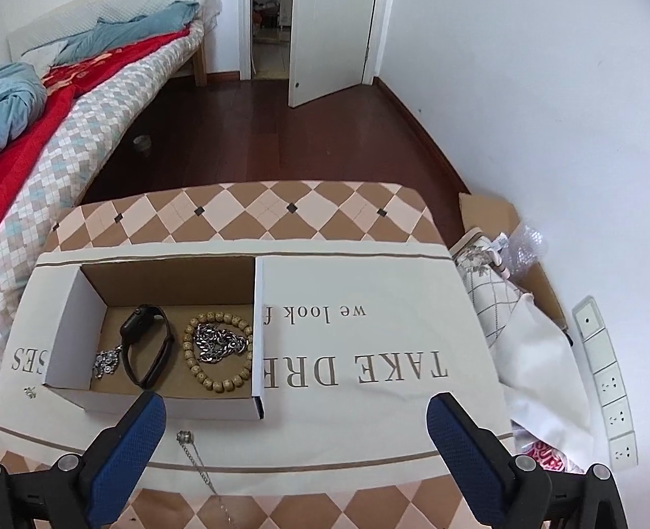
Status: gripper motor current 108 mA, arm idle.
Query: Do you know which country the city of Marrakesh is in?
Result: Morocco
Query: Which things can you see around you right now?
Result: I can see a table with a printed cover, an open box, a black wristband, a beaded bracelet, silver-coloured chains, a bed, a door, a cardboard box and wall sockets.
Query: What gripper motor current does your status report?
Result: 108 mA
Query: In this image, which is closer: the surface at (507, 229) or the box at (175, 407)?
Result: The box at (175, 407).
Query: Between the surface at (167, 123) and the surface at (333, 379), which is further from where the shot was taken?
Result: The surface at (167, 123).
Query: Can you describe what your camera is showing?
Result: A bedroom with a small table in front of me, where an open box holds a black wristband, a beaded bracelet and some silver-coloured jewellery, with a bed and an open door beyond.
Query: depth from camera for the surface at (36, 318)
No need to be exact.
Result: Roughly 26 cm.
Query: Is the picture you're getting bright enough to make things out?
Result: Yes, the room is lit well enough to see the objects on the table clearly.
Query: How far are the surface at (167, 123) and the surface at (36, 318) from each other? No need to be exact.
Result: Roughly 156 cm.
